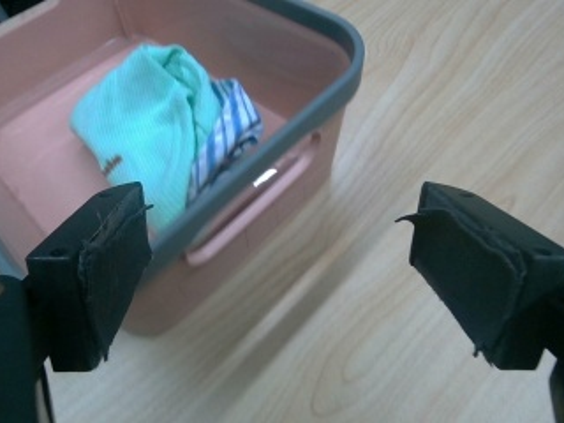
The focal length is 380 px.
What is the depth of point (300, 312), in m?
0.210
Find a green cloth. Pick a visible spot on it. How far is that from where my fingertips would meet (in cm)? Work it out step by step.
Where the fingertips would meet: pixel (288, 218), depth ~ 11.2 cm
Green cloth: pixel (145, 124), depth ~ 24.7 cm
Forward = object depth - fingertip depth = 24.7 - 11.2 = 13.5 cm
Right of the fingertips ~ -8.0 cm
Down from the fingertips ~ -5.9 cm
Distance = sqrt(forward**2 + right**2 + down**2) = sqrt(13.5**2 + (-8.0)**2 + (-5.9)**2) = 16.8 cm
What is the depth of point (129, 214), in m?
0.095
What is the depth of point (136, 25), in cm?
34.6
